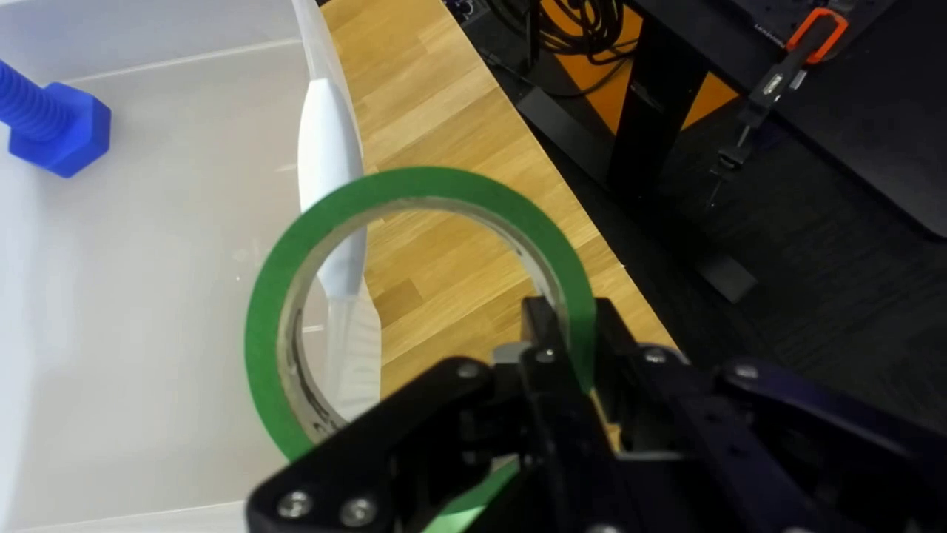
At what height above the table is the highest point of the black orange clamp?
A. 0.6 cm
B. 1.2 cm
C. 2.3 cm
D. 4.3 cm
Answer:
D
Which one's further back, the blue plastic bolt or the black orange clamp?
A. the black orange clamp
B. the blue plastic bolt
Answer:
A
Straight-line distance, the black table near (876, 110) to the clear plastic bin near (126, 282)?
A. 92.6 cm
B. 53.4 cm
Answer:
B
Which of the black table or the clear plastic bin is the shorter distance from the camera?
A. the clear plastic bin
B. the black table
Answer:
A
